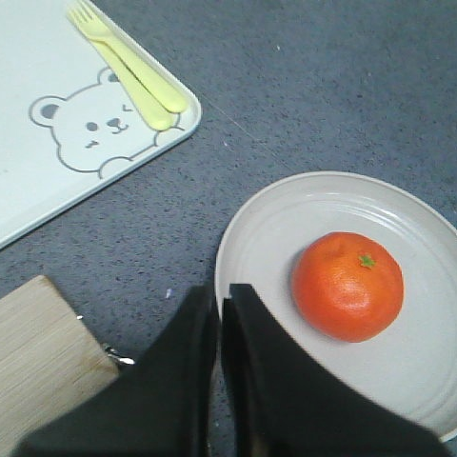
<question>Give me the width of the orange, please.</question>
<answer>6.8 cm or so.</answer>
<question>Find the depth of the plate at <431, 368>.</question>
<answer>About 32.0 cm.</answer>
